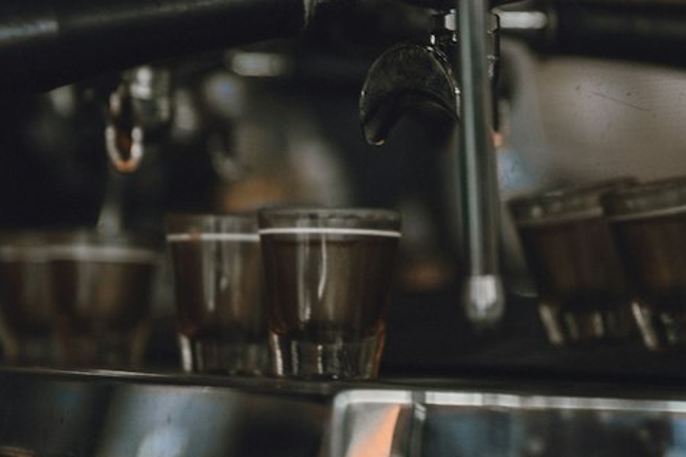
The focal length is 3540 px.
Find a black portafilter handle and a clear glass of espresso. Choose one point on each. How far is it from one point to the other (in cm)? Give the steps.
Black portafilter handle: pixel (78, 28), depth ~ 113.5 cm
Clear glass of espresso: pixel (327, 288), depth ~ 126.5 cm
Gap across the image ~ 11.7 cm
Depth gap = 126.5 - 113.5 = 13.0 cm
Straight-line distance = sqrt(gap across the image**2 + depth gap**2) = sqrt(11.7**2 + 13.0**2) = 17.5 cm
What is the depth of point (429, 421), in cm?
99.5
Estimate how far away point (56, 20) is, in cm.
113.0
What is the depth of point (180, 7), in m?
1.151
